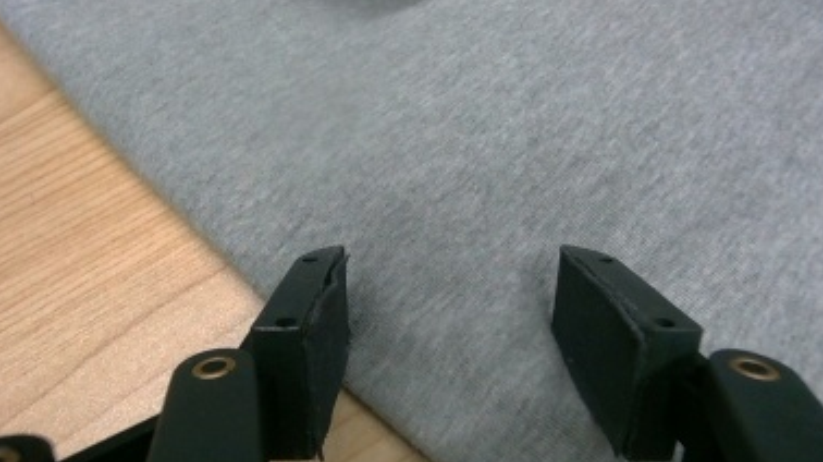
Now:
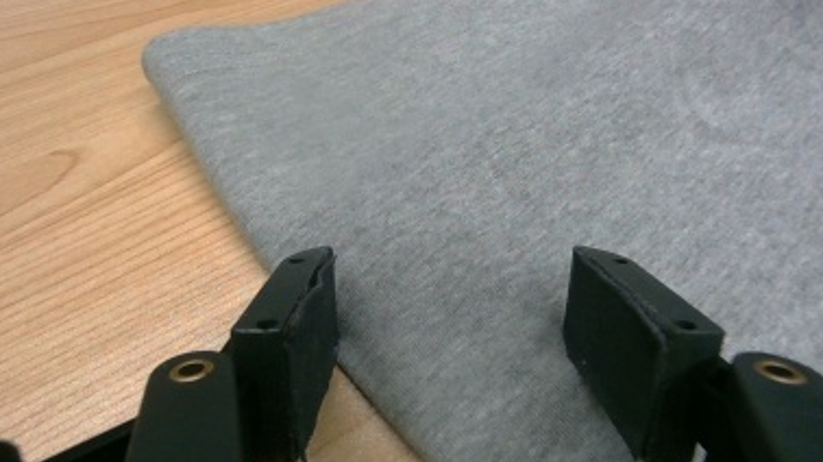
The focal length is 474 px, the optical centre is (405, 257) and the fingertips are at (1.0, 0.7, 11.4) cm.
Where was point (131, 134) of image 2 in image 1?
[5, 87]
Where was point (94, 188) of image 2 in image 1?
out of view
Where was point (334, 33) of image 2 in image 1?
out of view
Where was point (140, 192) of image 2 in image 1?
[14, 142]
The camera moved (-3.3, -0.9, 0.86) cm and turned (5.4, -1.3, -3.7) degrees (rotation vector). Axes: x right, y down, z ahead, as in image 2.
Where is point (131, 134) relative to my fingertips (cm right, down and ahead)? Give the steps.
In image 1: (5, 87)
Lens distortion: small
Corrected for the turn = (5, 87) rotated by (-5.4, 1.3, 3.7) degrees = (45, 115)
Parallax in x = 45 - 131 = -86 px
Pixels from centre = 45 - 405 = -360 px
Depth = (focal length * move right - pixels from centre * move ahead) / parallax = (474 * (-3.3) - (-360) * 0.86) / (-86) = (-1564.2 - (-309.6)) / (-86) = -1254.6 / (-86) = 14.6 cm
Right of the camera = (x - centre x) * depth / focal length = (131 - 405) * 14.6 / 474 = -8.4 cm
Down from the camera = (y - centre y) * depth / focal length = (134 - 257) * 14.6 / 474 = -3.8 cm
Offset = (right, down, depth) - fingertips = (-8.4, -3.8, 14.6) - (1.0, 0.7, 11.4) = (-9.4, -4.5, 3.2) cm
Would closing now pinch that exact spot? no
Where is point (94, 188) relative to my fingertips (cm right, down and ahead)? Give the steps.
In image 1: out of view, so can't triangulate
Depth by eye ~ 13.1 cm
Right of the camera = (x - centre x) * depth / focal length = (94 - 405) * 13.1 / 474 = -8.6 cm
Down from the camera = (y - centre y) * depth / focal length = (188 - 257) * 13.1 / 474 = -1.9 cm
Offset = (right, down, depth) - fingertips = (-8.6, -1.9, 13.1) - (1.0, 0.7, 11.4) = (-9.6, -2.6, 1.7) cm
Would closing now pinch that exact spot? no
